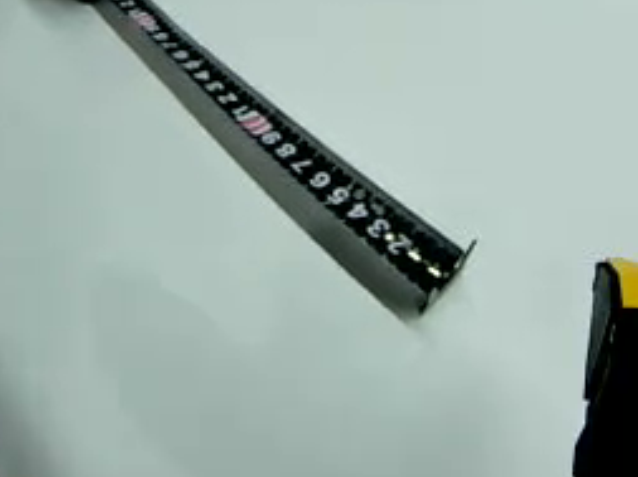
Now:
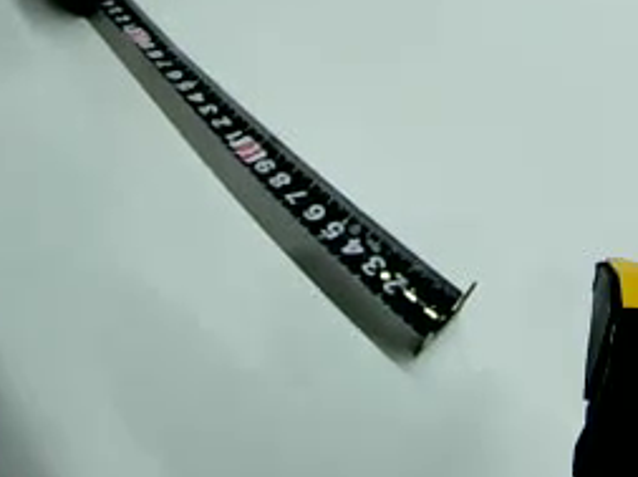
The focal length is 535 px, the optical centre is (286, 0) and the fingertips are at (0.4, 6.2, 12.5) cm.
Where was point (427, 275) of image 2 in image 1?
[430, 236]
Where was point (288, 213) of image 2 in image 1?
[295, 181]
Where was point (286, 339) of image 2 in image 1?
[288, 312]
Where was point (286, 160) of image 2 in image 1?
[291, 131]
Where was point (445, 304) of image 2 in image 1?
[447, 262]
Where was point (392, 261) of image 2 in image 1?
[395, 223]
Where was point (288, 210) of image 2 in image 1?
[295, 178]
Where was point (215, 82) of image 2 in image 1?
[220, 60]
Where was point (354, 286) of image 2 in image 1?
[360, 247]
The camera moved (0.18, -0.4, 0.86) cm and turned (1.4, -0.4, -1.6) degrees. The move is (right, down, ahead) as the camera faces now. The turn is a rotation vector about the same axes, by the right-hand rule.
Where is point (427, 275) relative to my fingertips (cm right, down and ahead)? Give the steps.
Same point in image 1: (430, 236)
Lens distortion: too large to triangulate
Depth by eye ≈ 15.5 cm
Right of the camera ≈ 4.6 cm
Down from the camera ≈ 9.0 cm
From the fingertips = (right, down, depth) - fingertips = (4.6, 9.0, 15.5) - (0.4, 6.2, 12.5) = (4.2, 2.8, 3.0) cm
Between the fingers? no
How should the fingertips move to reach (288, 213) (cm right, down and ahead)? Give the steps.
Same point in image 1: (295, 181)
Lens distortion: too large to triangulate
Depth by eye ≈ 18.3 cm
Right of the camera ≈ 0.1 cm
Down from the camera ≈ 7.7 cm
From the fingertips = (right, down, depth) - fingertips = (0.1, 7.7, 18.3) - (0.4, 6.2, 12.5) = (-0.3, 1.5, 5.8) cm
Between the fingers? no
